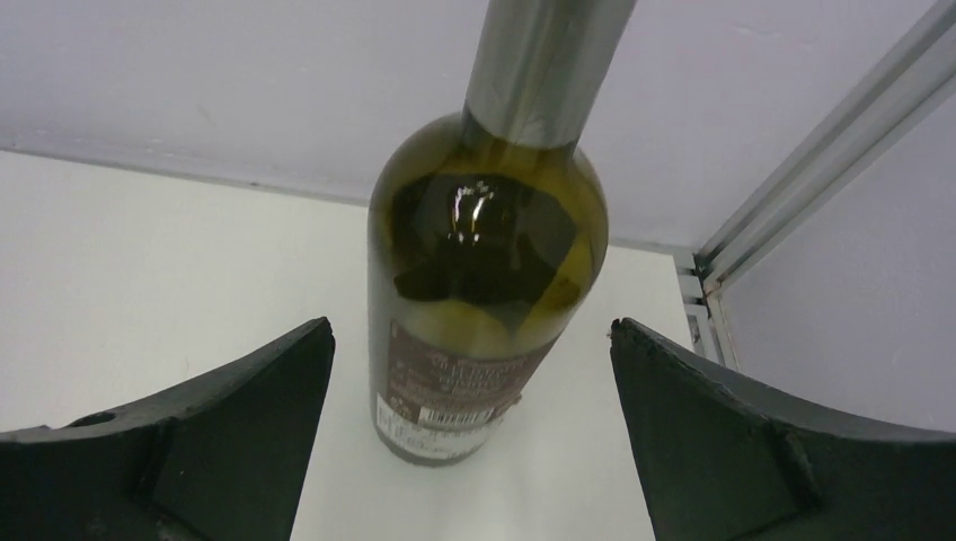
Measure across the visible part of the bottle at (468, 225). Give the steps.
Actual size ≈ 7.0 cm
Edges: (368, 214), (607, 241)
Apparent size = √((607 - 368)² + (241 - 214)²) = 241 px
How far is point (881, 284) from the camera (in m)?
0.291
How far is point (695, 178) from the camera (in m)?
0.365
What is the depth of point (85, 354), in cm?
28.0
